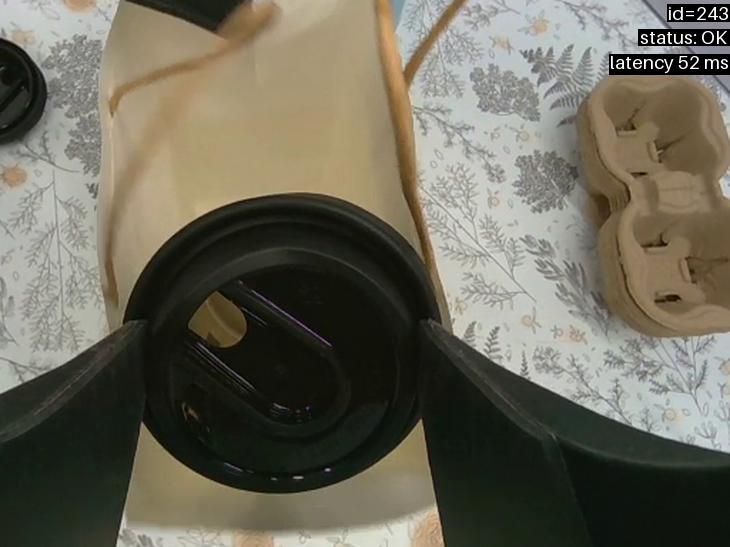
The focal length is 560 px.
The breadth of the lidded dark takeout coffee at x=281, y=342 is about 7.3 cm.
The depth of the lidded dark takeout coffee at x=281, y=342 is 14.3 cm.
